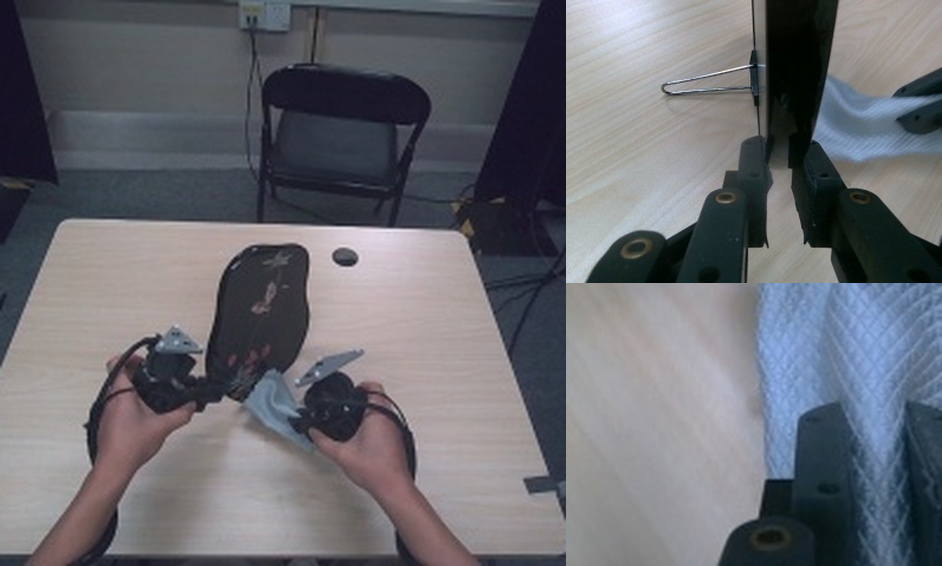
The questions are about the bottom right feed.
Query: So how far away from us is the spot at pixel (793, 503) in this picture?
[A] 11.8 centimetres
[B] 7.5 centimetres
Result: B
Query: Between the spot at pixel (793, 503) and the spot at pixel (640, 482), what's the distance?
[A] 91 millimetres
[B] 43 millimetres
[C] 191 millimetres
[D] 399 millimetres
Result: A
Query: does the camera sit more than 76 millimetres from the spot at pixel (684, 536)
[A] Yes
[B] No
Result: A
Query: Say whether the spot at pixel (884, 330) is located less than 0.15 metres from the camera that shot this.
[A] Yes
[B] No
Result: A
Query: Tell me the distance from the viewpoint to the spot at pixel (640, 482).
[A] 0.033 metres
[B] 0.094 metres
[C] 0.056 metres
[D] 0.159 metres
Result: D
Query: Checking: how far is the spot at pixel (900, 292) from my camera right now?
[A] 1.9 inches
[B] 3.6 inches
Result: B
